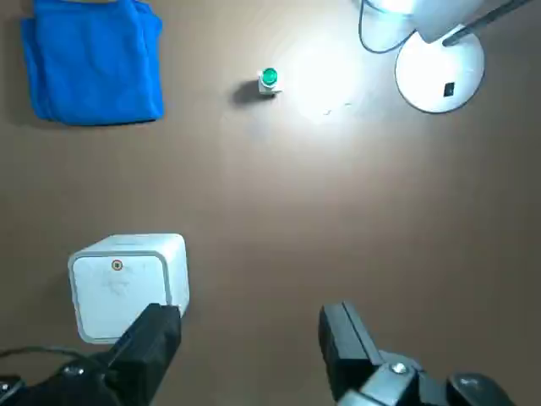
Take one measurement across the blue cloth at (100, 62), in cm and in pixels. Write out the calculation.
True span ≈ 20.6 cm
Edge pixels: (26, 62), (158, 62)
Span in the image = 158 - 26 = 132 px
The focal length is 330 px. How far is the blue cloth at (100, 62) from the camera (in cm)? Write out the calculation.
Depth = focal length · true span / span in the image = 330 · 20.6 / 132 = 51.5 cm
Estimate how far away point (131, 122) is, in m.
0.54
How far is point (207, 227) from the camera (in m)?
0.59
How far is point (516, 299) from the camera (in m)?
0.61
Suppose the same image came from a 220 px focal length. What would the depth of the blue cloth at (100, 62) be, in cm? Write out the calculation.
Depth = focal length · true span / span in the image = 220 · 20.6 / 132 = 34.3 cm
